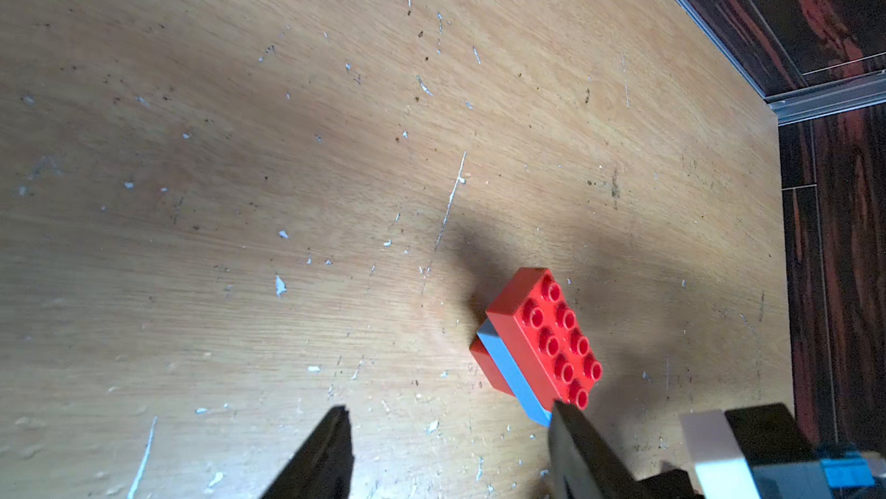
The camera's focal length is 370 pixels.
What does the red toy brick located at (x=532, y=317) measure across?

1.3 inches

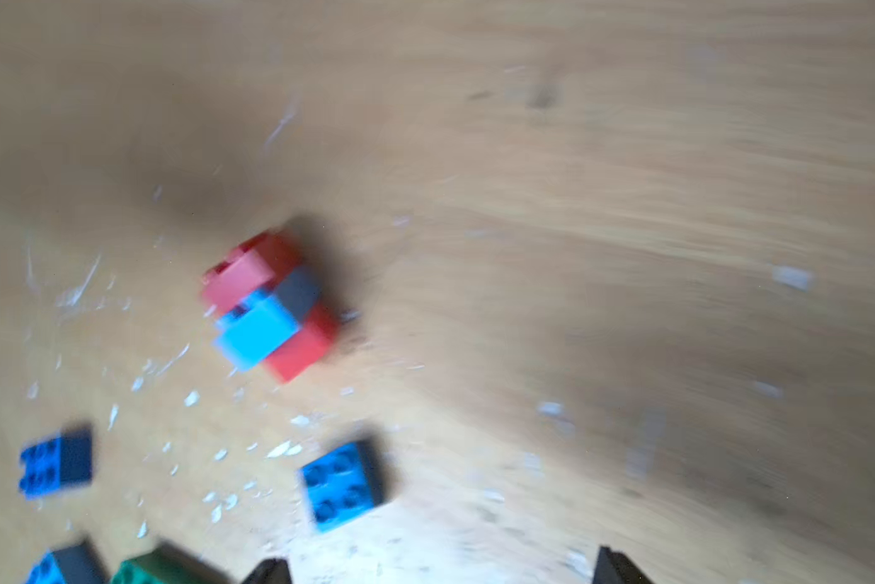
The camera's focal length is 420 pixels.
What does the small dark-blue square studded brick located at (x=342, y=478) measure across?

1.4 inches

